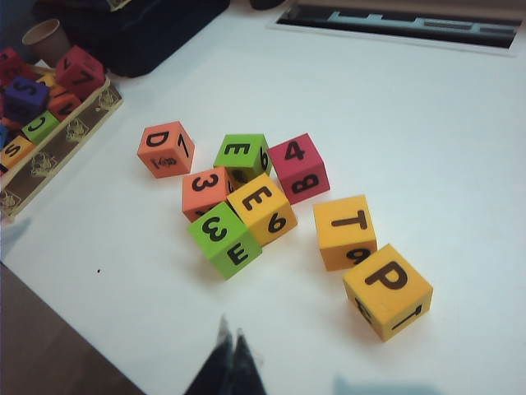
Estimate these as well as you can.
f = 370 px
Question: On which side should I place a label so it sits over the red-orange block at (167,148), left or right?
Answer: left

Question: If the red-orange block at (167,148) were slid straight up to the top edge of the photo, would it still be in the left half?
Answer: yes

